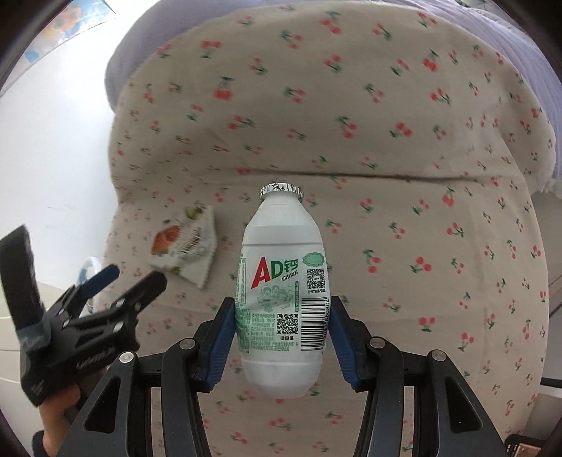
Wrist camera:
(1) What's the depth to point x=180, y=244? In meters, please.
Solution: The depth is 0.217 m.
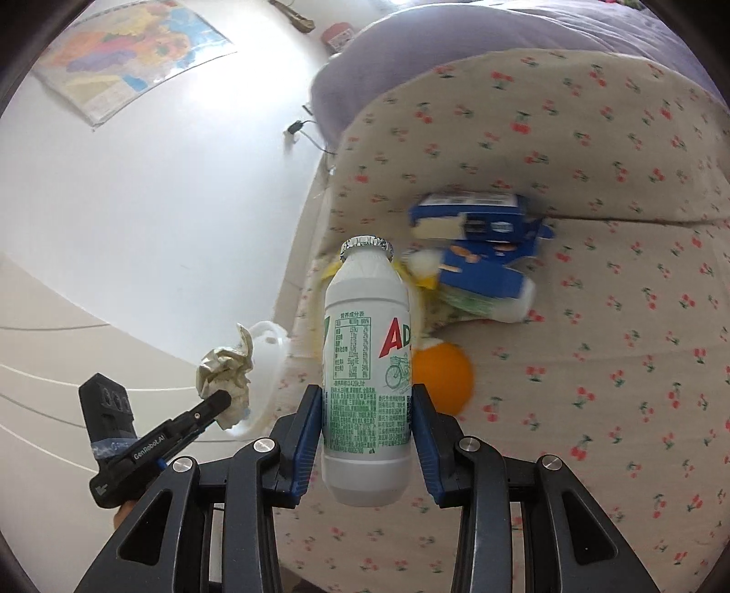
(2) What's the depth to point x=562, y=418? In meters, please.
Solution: The depth is 0.151 m.
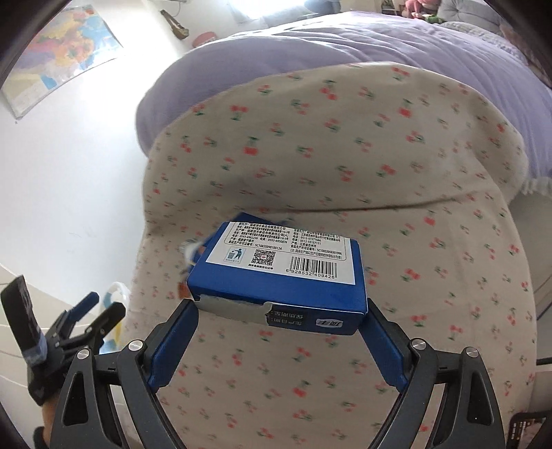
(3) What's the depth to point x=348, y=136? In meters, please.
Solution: The depth is 0.161 m.
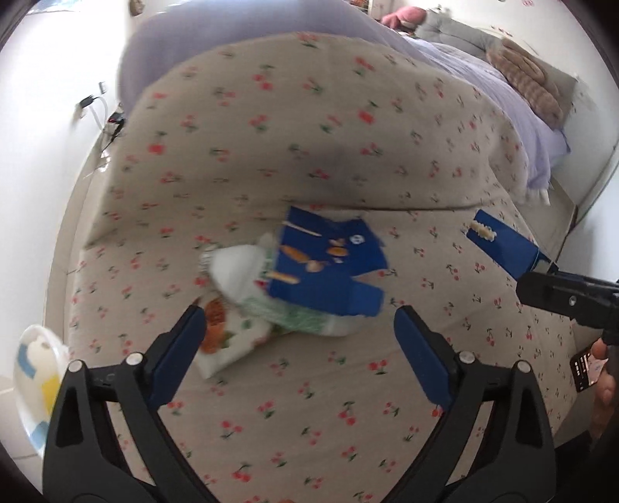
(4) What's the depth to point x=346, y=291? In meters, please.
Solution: The depth is 0.132 m.
